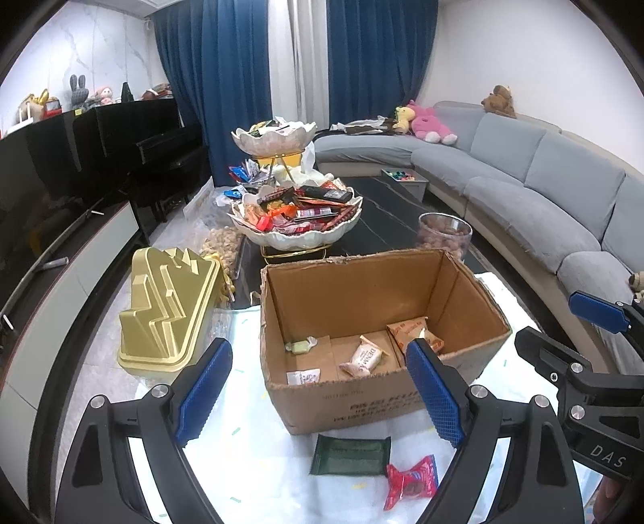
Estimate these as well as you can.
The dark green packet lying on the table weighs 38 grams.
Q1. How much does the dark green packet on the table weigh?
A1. The dark green packet weighs 38 grams.

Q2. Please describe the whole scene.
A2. A living room is seen from above a table covered with a pale sheet, where an open box and several wrapped snacks sit between dark gripper arms with blue pads. Behind them are a tiered stand full of treats and a gold container, with a curved grey couch, plush toys and blue curtains further back. A black piano-like piece of furniture stands on the left.

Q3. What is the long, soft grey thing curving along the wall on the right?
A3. A sofa

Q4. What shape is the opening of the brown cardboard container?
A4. Its opening is roughly rectangular.

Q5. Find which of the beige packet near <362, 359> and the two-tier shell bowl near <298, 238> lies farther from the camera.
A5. two-tier shell bowl

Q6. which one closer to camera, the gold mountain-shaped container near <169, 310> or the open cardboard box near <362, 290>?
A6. gold mountain-shaped container

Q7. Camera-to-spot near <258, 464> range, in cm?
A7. 22.5

